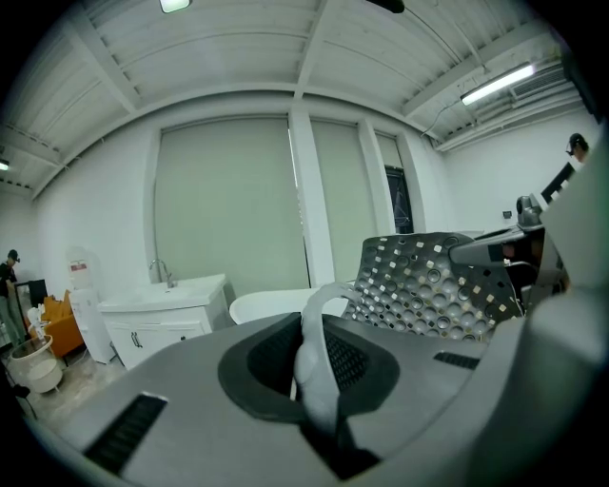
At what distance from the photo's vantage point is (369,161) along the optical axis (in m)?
1.667

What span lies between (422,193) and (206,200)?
2900 millimetres

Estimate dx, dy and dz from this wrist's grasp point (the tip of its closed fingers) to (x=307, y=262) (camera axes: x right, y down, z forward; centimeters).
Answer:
(4.2, 15.1, 142.8)

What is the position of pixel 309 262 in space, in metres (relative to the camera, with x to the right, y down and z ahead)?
(0.068, 0.198, 1.489)

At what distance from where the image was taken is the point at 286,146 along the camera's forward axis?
145.2 cm

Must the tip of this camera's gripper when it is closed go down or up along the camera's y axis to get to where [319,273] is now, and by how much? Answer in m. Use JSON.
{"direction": "down", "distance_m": 0.238}

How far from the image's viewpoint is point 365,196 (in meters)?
1.720

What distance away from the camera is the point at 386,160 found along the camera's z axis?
6.011ft

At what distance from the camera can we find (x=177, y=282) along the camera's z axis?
3.396ft

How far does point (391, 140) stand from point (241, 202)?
99.85 inches

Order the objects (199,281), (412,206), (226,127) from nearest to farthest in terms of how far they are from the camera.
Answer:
(199,281) → (226,127) → (412,206)

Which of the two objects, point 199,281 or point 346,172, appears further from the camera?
point 346,172

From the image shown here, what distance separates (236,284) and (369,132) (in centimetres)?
247.3

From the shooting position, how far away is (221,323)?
3.086 ft

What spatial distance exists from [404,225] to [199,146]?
116.45 inches

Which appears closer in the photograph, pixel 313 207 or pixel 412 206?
pixel 313 207

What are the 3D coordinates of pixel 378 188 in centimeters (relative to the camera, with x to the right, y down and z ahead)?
(95.3, -70.4, 164.4)

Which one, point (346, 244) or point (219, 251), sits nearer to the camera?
point (219, 251)

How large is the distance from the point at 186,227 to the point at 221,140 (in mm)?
1013

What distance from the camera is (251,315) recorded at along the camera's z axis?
90.2cm

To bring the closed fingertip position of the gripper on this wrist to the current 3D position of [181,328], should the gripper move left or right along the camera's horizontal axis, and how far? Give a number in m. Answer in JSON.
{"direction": "left", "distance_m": 0.740}

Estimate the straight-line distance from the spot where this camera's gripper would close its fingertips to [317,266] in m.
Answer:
1.303

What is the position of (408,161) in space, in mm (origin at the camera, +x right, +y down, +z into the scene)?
(1701, -1340, 1827)

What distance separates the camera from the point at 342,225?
1631mm

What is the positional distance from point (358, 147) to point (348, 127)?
1.113 ft

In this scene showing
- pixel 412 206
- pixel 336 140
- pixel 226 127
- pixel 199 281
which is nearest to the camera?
pixel 199 281

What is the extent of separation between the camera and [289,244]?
4.864 ft
